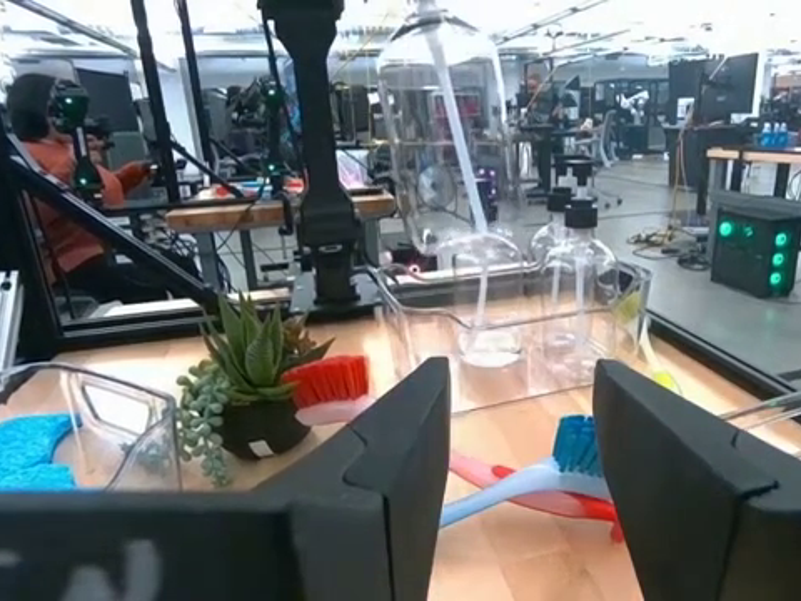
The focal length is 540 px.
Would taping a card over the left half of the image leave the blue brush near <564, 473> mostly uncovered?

yes

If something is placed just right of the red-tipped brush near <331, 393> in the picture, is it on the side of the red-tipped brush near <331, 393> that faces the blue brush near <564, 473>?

yes

